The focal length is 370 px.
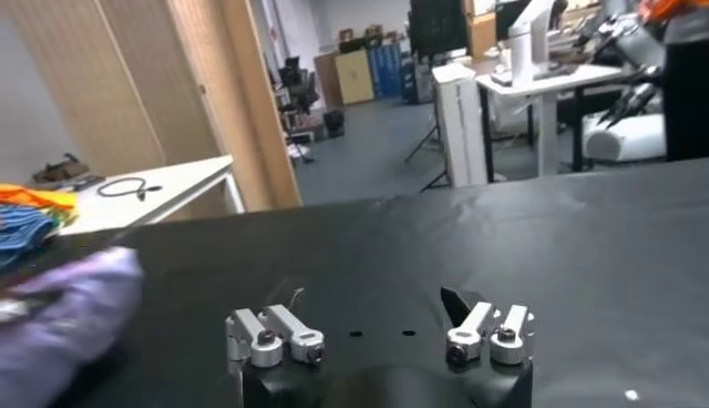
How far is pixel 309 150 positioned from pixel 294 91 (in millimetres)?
1587

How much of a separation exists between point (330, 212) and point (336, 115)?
485.6cm

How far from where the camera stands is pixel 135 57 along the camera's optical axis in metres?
2.026

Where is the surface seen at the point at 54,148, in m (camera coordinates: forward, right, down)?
(3.400, -2.846, -0.584)

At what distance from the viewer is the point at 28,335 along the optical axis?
0.290 meters

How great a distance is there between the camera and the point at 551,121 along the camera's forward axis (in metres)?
1.318

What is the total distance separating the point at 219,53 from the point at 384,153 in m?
2.015

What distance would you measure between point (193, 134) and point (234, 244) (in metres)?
1.758

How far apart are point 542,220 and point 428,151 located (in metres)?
3.192

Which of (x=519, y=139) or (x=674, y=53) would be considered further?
(x=519, y=139)

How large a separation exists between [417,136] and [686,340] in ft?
13.132

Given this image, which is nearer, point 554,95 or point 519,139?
point 554,95

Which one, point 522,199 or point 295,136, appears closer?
point 522,199

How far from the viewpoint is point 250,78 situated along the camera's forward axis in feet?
7.343

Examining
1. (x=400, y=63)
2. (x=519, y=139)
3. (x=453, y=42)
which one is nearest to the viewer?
(x=453, y=42)

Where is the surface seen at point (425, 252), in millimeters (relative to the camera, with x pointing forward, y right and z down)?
(438, 83, 50)

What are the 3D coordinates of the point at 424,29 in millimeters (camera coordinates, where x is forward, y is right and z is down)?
(2009, 375, -999)

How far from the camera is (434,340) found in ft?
1.017

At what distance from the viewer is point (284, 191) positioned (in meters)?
2.448

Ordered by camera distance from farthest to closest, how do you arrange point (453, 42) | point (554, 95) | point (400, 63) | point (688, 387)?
point (400, 63) → point (453, 42) → point (554, 95) → point (688, 387)

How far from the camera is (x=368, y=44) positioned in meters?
6.397

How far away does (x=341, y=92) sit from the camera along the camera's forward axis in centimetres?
678.8

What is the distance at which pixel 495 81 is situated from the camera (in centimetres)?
142.6
